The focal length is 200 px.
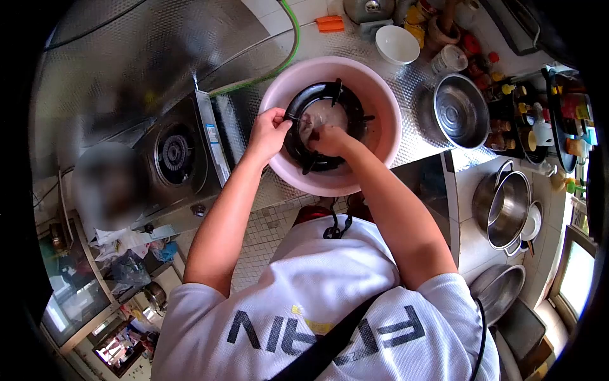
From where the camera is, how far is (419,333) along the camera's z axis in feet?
0.440

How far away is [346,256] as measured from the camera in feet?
0.923

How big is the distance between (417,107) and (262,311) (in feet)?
2.006

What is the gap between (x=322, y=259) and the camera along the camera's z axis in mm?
281

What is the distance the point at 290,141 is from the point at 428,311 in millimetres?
423

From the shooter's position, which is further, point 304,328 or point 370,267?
point 370,267

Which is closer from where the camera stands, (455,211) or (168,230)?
(455,211)

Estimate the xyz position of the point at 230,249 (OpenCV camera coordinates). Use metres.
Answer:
(-0.131, 0.096, 0.316)

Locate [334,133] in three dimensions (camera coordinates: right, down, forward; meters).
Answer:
(0.059, -0.121, 0.379)

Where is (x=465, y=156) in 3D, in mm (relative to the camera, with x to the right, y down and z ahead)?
(512, -121, 455)

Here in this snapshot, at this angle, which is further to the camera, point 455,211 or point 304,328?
point 455,211

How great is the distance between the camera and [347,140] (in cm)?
35.1

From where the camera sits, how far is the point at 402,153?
19.80 inches

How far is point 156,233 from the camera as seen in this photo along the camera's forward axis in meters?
0.760

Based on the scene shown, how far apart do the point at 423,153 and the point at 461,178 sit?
0.562 feet

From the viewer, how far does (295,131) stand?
0.426 metres

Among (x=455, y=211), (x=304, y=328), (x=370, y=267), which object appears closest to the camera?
(x=304, y=328)

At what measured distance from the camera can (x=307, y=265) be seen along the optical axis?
27.6 cm

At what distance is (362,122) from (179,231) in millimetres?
839

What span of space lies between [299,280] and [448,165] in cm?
58.0

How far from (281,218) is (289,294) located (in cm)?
120.1

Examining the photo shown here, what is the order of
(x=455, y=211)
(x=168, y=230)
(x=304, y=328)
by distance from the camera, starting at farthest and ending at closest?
1. (x=168, y=230)
2. (x=455, y=211)
3. (x=304, y=328)

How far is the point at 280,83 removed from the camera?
1.299 feet
